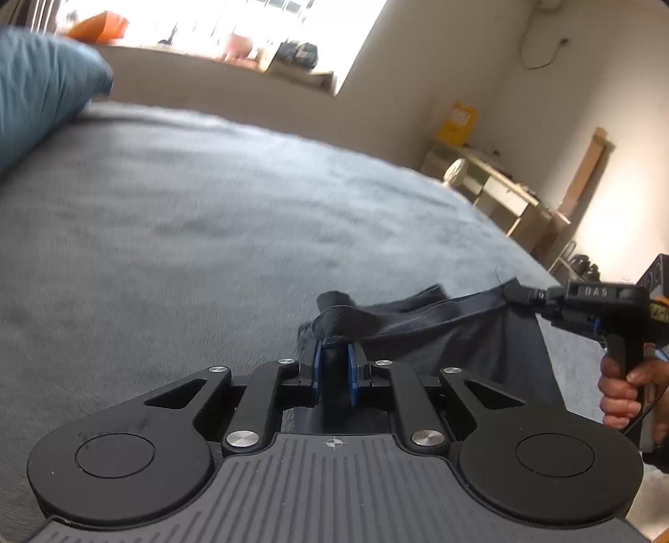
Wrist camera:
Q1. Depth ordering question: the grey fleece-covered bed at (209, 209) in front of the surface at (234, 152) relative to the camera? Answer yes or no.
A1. yes

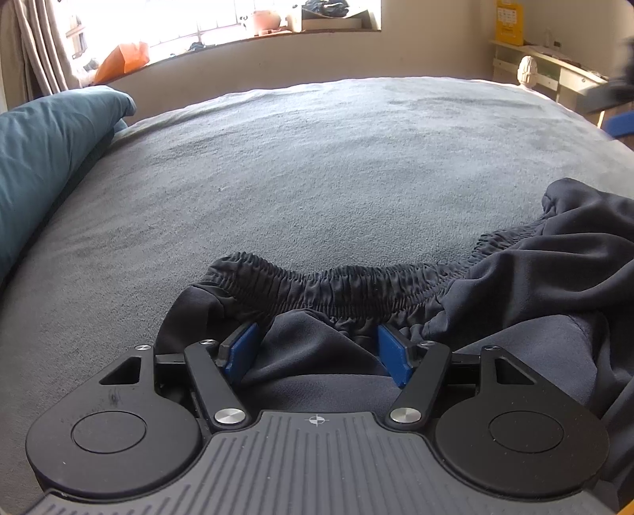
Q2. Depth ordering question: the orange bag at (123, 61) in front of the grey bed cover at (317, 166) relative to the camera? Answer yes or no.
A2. no

